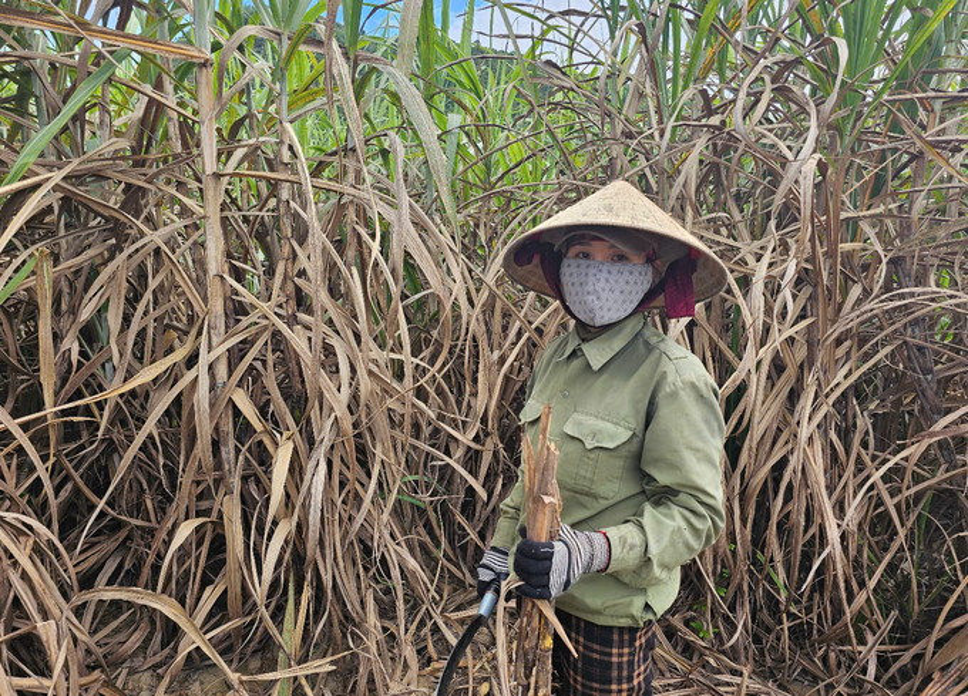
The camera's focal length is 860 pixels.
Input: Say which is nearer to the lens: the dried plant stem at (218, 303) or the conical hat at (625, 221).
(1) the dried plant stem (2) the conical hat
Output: (2)
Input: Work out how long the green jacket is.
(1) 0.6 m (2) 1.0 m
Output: (1)
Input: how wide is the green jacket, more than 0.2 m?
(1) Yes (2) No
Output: (1)
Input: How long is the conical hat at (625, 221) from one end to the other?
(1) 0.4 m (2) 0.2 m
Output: (1)
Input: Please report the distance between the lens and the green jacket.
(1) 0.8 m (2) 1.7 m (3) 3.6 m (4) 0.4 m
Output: (2)
